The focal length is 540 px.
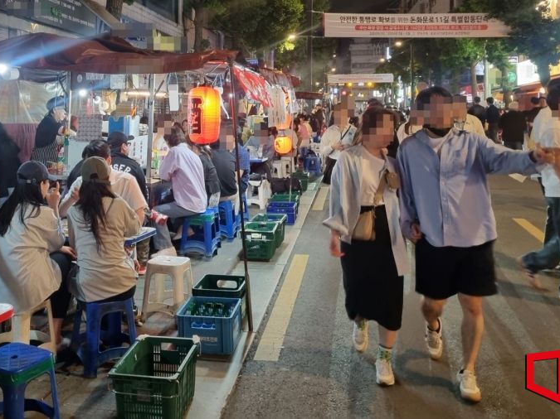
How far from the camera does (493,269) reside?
12.2 feet

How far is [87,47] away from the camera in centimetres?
609

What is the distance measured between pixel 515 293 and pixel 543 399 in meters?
2.45

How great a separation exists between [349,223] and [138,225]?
1792mm

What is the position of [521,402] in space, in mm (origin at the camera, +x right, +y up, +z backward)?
(1719, -1380, -3832)

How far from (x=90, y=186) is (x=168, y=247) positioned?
10.2ft

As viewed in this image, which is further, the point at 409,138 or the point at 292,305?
the point at 292,305

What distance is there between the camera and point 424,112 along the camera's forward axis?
148 inches

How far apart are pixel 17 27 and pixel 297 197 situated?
709 cm

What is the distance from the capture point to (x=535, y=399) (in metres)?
3.88

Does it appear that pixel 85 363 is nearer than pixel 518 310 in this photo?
Yes

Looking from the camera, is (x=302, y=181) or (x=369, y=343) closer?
(x=369, y=343)

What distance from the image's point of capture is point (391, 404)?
12.6ft

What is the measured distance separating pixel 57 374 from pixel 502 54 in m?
25.5

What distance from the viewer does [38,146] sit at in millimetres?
9649

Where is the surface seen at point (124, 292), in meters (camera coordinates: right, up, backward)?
(-1.28, -0.69, -4.39)

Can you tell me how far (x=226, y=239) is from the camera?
890 centimetres

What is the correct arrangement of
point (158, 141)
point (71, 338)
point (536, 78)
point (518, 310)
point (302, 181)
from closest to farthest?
1. point (71, 338)
2. point (518, 310)
3. point (158, 141)
4. point (302, 181)
5. point (536, 78)

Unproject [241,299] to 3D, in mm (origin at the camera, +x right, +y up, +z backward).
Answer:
(-359, -847, -5027)

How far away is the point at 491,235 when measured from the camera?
3700 millimetres

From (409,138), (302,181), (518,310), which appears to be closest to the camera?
(409,138)

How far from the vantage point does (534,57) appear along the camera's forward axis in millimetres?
19979

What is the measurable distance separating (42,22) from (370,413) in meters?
12.0
